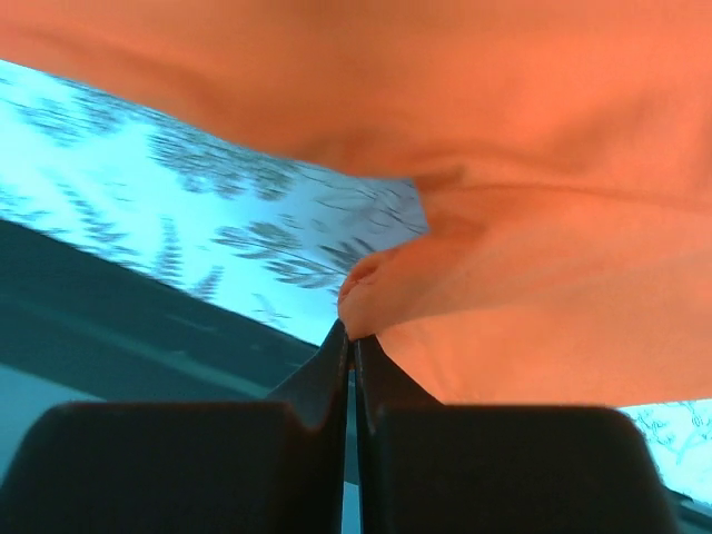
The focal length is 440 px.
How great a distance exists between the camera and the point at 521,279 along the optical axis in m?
0.148

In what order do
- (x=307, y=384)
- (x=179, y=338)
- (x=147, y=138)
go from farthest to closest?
(x=179, y=338)
(x=147, y=138)
(x=307, y=384)

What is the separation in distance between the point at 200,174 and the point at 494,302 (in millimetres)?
111

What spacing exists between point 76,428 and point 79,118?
0.137 meters

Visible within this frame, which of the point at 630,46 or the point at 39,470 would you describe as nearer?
the point at 39,470

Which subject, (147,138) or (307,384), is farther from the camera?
(147,138)

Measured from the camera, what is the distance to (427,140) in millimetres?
128

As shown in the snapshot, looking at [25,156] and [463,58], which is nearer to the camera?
[463,58]

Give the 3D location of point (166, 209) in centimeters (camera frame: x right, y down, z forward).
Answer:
(-6.9, -2.2, 15.7)

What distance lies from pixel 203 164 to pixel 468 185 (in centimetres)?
8.6

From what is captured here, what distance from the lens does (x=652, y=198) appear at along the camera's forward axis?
0.430 ft

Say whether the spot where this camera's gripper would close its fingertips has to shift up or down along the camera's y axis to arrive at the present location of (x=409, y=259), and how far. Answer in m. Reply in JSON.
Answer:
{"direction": "up", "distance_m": 0.023}

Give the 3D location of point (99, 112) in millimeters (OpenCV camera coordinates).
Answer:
(-80, -50, 135)

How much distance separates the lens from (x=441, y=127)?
0.413 ft

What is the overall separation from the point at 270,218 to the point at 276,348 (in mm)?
75

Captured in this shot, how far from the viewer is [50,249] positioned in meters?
0.178

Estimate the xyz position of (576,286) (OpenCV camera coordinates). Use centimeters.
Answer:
(7.7, 0.5, 15.1)

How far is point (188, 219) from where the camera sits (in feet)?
0.521

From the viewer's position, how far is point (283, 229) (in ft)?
0.514

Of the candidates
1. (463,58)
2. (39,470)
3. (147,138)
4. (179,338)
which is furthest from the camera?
(179,338)

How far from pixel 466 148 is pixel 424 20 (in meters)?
0.036

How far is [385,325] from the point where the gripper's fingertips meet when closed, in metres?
0.013

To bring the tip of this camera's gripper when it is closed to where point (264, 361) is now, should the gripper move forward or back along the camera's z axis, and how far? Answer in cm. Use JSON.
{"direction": "forward", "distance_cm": 6.3}

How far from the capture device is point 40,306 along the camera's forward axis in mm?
206

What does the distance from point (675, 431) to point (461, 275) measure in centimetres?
15.6

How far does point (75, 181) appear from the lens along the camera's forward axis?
0.154 m

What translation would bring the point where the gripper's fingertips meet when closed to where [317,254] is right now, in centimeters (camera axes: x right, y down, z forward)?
(-1.3, -2.6, 1.3)
